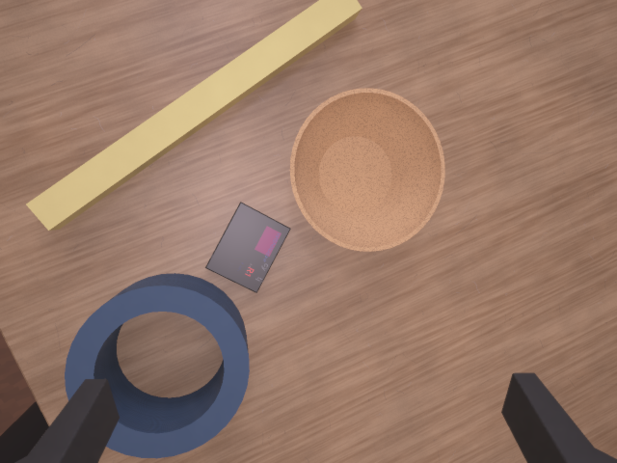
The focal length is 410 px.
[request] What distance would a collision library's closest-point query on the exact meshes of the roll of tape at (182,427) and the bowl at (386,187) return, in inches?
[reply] 3.0
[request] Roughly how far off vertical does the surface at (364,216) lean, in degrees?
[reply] 45
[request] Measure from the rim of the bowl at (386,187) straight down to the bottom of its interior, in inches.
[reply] 1.3
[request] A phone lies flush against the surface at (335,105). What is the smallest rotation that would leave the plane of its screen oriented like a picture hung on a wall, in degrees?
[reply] 27
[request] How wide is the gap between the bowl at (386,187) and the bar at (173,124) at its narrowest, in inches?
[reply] 1.7
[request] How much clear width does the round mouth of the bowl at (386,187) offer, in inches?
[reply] 4.1
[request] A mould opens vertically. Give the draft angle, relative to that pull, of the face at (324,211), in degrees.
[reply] 40
